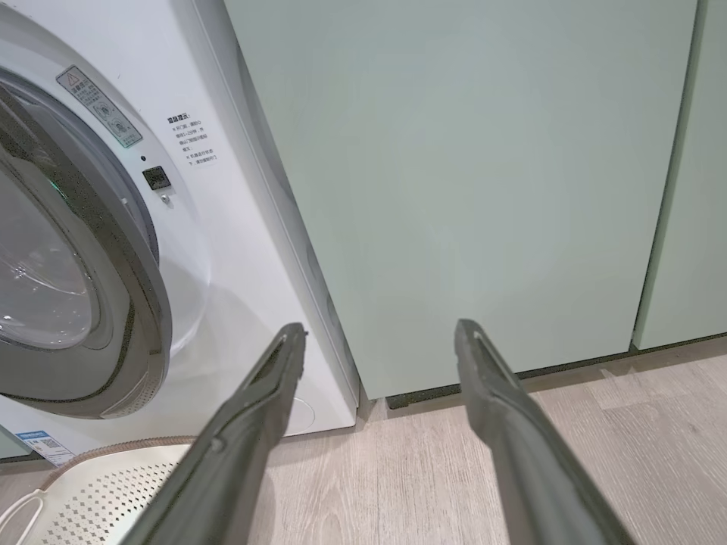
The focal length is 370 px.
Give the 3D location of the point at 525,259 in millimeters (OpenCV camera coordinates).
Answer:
(201, -16, 454)

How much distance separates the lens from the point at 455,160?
0.384 meters

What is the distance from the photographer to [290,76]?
33.7 centimetres

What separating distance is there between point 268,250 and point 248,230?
0.032 m

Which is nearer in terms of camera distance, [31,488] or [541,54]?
[541,54]

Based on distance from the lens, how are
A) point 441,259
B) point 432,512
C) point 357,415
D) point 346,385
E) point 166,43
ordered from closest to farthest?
point 166,43
point 441,259
point 432,512
point 346,385
point 357,415

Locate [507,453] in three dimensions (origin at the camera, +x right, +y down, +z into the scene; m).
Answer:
(0.027, 0.035, 0.069)

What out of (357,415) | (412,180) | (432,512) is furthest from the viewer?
(357,415)

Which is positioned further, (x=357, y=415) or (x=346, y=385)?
(x=357, y=415)

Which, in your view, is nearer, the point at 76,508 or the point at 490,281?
the point at 490,281

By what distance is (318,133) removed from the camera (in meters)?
0.366

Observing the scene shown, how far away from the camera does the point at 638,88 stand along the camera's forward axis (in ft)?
1.144

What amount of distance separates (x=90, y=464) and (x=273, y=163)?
1.780ft

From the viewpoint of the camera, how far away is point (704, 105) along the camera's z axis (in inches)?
14.08

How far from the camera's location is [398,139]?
0.371 m

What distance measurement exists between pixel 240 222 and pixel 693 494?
0.656 m

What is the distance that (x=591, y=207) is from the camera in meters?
0.417

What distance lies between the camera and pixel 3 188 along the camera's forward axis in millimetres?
405

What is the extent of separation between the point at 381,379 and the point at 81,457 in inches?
18.37

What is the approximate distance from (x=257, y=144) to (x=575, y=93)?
319 millimetres

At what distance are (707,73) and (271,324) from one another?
1.826 ft

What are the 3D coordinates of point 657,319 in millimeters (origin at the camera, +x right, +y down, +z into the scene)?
(426, 68, 515)

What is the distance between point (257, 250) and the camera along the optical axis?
0.430 m
